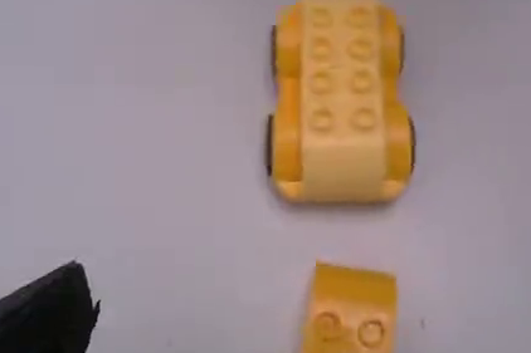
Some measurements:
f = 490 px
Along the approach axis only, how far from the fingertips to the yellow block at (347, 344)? 1.9 in
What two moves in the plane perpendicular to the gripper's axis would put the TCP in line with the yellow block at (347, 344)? 0.3 in to the right and 3.0 in down
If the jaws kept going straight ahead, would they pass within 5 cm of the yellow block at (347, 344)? No
